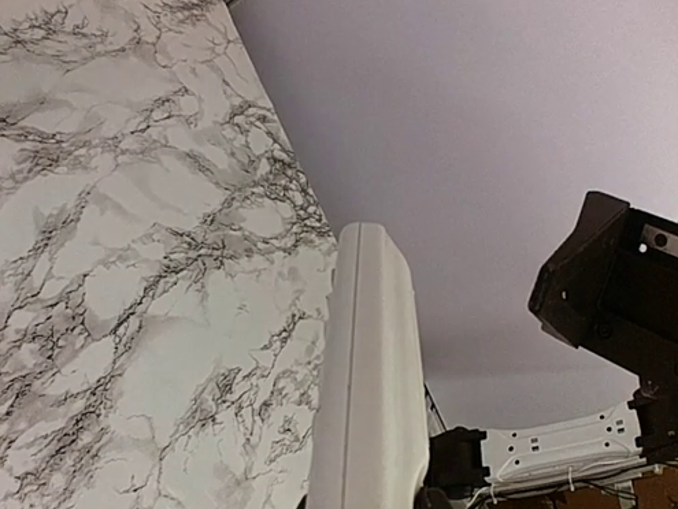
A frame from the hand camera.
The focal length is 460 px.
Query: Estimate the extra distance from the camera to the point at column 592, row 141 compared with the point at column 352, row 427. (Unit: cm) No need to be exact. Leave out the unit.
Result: 48
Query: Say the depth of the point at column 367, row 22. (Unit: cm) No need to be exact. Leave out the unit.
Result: 63
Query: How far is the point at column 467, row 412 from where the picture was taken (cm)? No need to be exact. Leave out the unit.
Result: 76
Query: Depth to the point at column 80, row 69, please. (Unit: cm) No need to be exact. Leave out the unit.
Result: 39
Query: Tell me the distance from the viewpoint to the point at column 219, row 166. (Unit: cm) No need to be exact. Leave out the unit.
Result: 53
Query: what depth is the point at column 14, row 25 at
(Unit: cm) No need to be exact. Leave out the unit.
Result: 33
